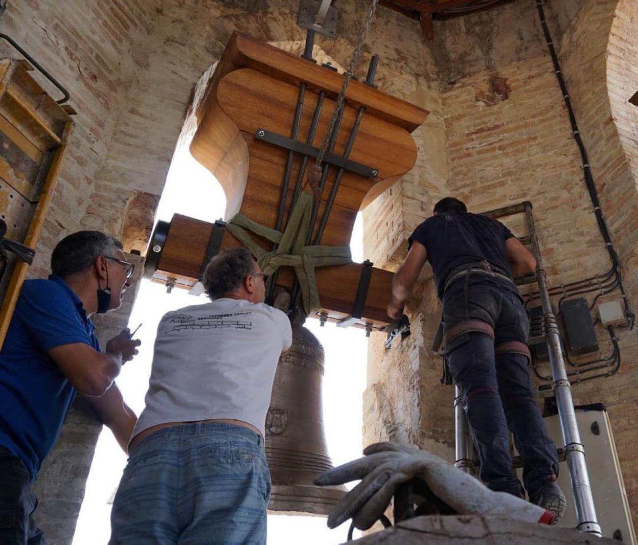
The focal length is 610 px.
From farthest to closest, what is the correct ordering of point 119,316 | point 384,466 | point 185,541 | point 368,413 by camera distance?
point 368,413, point 119,316, point 185,541, point 384,466

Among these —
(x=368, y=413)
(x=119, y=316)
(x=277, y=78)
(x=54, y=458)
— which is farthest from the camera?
(x=368, y=413)

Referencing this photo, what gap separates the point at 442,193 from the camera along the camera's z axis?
4656 mm

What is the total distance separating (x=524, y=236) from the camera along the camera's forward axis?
13.1 feet

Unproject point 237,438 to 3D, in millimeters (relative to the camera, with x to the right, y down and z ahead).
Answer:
(-229, 470, 1734)

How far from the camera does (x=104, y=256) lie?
2500 mm

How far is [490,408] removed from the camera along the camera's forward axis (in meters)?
2.43

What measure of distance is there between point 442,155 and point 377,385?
1915 millimetres

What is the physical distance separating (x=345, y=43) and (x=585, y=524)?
4213mm

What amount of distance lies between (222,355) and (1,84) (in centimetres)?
119

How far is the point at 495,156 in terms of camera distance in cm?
473

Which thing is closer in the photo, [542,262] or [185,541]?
[185,541]

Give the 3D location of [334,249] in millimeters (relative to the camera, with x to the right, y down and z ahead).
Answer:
(86, -129, 3490)

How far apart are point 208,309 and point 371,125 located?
2100mm

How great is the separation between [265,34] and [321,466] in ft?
11.2

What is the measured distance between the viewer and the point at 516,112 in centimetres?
493

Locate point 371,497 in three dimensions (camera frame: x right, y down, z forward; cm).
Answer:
(11, 46, 126)

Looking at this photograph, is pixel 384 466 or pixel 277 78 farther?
pixel 277 78

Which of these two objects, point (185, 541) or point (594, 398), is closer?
point (185, 541)

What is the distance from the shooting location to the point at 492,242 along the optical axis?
317cm

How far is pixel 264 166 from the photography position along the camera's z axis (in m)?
3.51

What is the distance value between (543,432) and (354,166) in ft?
6.01

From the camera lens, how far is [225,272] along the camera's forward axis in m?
2.31
